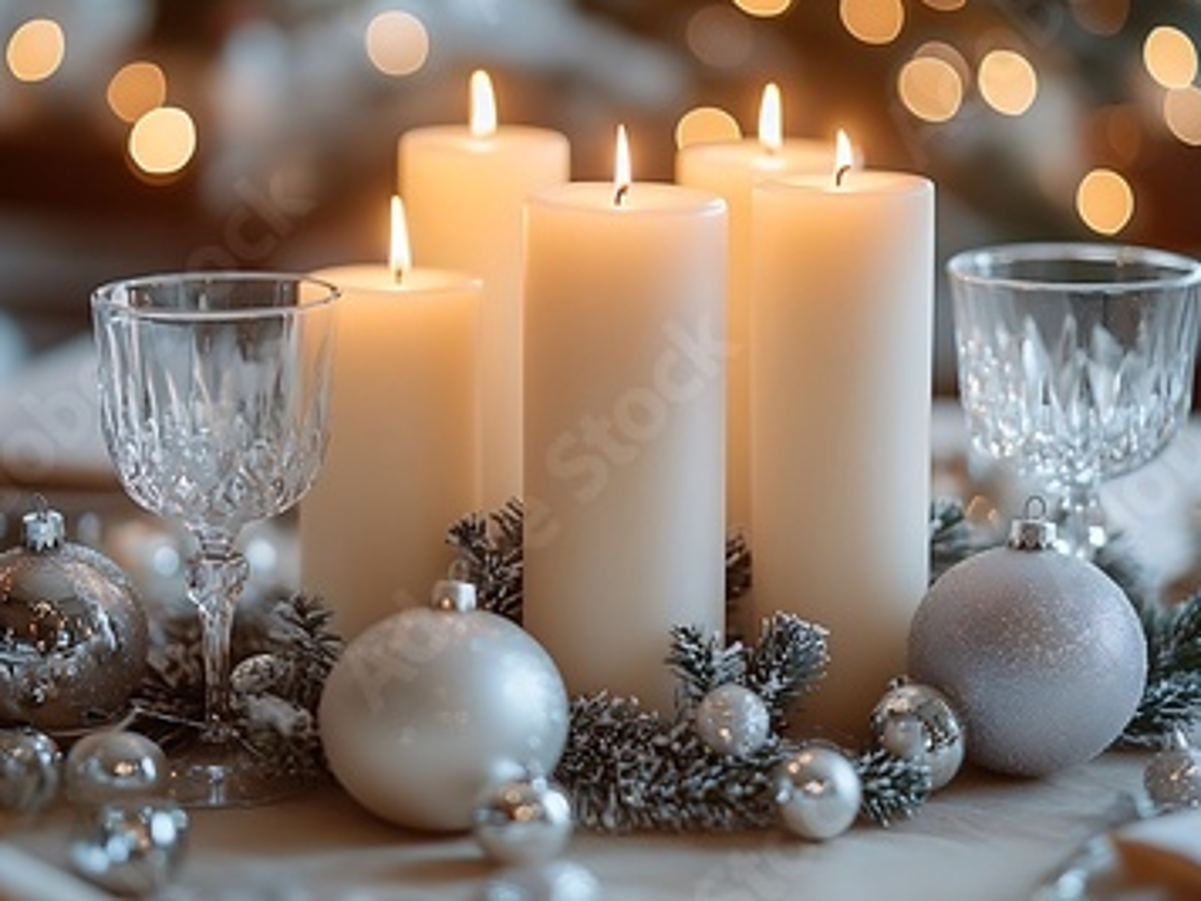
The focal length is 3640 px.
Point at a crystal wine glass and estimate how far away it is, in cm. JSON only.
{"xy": [214, 453], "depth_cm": 117.0}
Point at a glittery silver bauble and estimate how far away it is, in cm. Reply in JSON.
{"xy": [1030, 652], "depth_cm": 117.3}
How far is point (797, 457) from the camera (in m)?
1.210
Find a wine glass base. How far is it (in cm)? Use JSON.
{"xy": [227, 777], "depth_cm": 117.7}
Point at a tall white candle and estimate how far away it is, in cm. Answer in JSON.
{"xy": [845, 420], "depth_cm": 120.6}
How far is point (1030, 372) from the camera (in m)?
1.247
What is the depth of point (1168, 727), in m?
1.225
